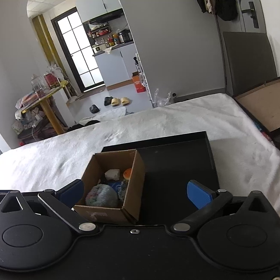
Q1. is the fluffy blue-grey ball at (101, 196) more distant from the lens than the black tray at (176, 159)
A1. No

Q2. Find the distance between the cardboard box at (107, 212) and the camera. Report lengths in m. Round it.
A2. 0.31 m

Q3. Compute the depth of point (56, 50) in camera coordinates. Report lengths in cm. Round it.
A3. 255 cm

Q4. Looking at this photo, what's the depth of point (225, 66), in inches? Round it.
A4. 55 in

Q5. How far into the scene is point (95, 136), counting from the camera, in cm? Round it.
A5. 76 cm

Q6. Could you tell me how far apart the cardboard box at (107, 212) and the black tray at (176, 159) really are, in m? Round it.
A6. 0.27 m

